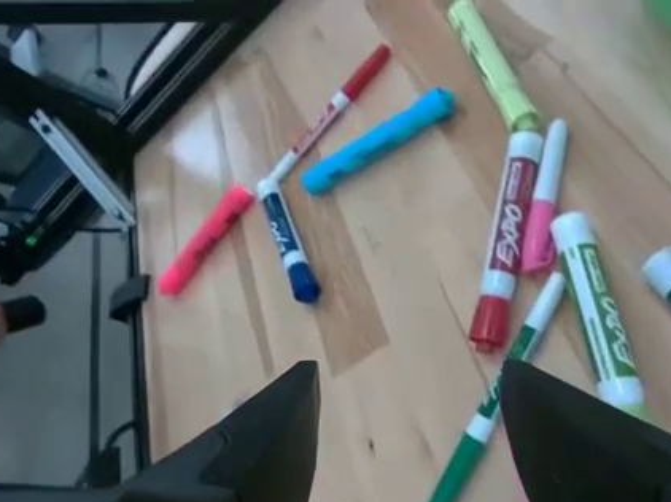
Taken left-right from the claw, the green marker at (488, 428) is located five centimetres right.
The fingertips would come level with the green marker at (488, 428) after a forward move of eleven centimetres.
